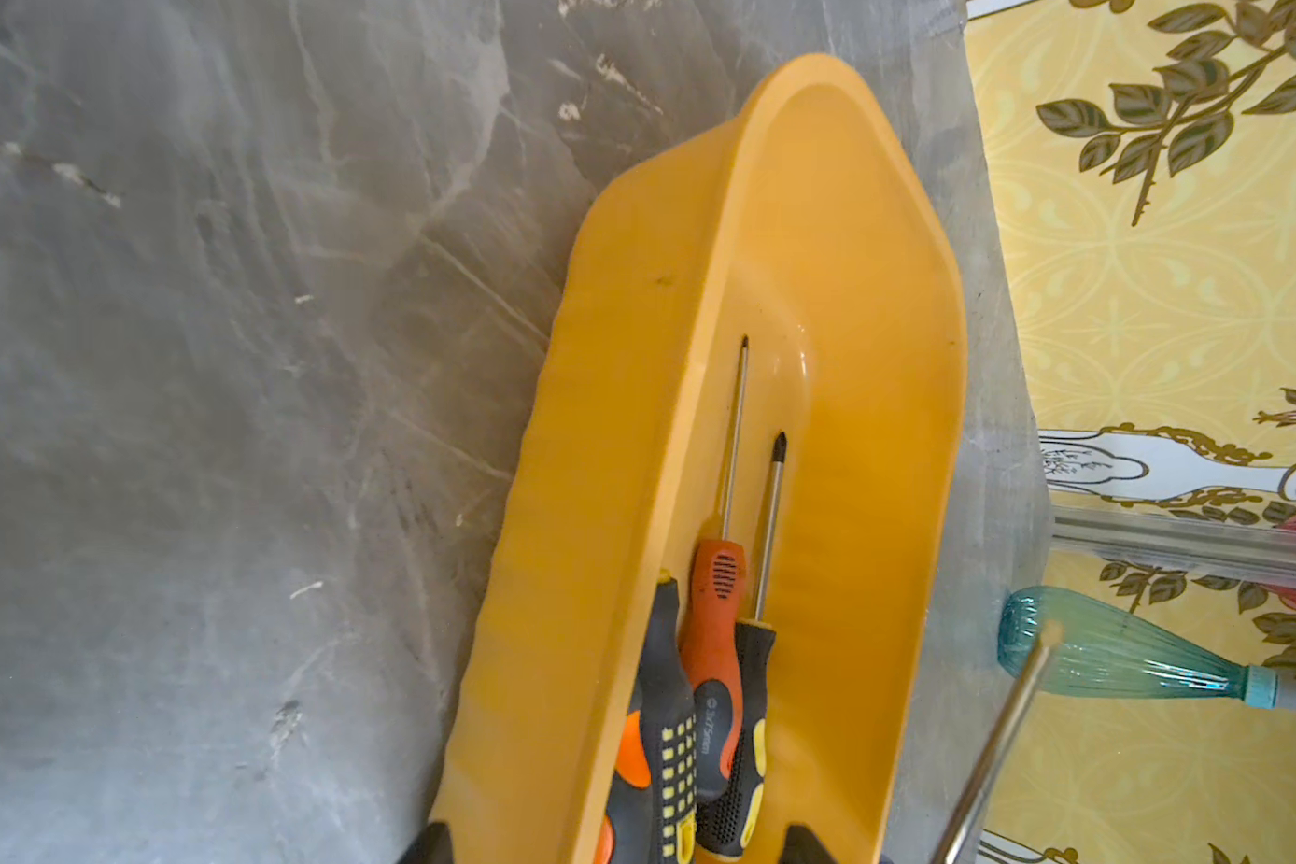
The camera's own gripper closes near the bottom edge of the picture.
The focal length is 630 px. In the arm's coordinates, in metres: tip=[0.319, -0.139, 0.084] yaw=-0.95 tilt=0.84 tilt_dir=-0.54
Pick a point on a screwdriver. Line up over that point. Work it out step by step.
Screwdriver: at (729, 815)
Going straight down, the gripper lands at: (368, 690)
Offset right in the image ≈ 0.120 m
Offset up in the image ≈ -0.077 m
Image right, in the arm's axes = (cos(yaw), sin(yaw)) = (cos(-0.95), sin(-0.95)) = (0.582, -0.813)
Image up, in the arm's axes = (-sin(yaw), cos(yaw)) = (0.813, 0.582)
Move = offset right × image right + offset up × image up = 0.120 × (0.582, -0.813) + (-0.077) × (0.813, 0.582) = (0.007, -0.142) m
Target = tip + move = (0.319, -0.139) + (0.007, -0.142) = (0.326, -0.281) m
Length of the move = √(0.007² + (-0.142)²) = 0.142 m
Lined up to begin with (within 0.02 m)? 0.142 ≥ 0.02, so no
